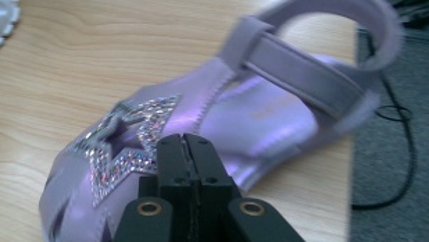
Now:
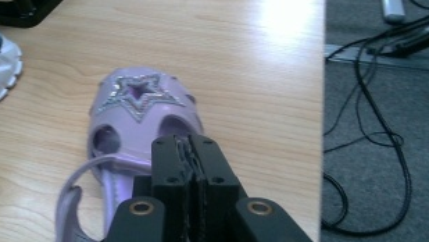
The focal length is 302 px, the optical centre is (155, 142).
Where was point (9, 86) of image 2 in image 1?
[5, 35]
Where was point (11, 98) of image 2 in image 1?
[8, 47]
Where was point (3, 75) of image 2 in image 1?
out of view
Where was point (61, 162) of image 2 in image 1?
[63, 116]
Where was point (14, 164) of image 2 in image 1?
[11, 118]
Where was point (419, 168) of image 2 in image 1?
[426, 144]
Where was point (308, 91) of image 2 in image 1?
[338, 46]
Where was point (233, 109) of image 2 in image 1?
hidden
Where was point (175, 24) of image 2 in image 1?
out of view
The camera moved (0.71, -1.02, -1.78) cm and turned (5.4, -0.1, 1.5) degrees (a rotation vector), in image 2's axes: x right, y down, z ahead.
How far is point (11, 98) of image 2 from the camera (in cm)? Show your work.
Match in image 1: (8, 47)
Lens distortion: small
With the camera's turn undone = (8, 47) rotated by (-5.4, 0.1, -1.5) degrees = (10, 81)
Disparity in y = 81 - 98 = -17 px
Pixels from centre = 81 - 142 = -61 px
Depth = (focal length * move down - pixels from centre * move ahead) / disparity = (302 * (-1.02) - (-61) * (-1.78)) / (-17) = (-308.04 - 108.58) / (-17) = -416.62 / (-17) = 24.5 cm
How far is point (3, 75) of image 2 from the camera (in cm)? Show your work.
Match in image 1: out of view, so can't triangulate
Estimated depth ≈ 24.9 cm
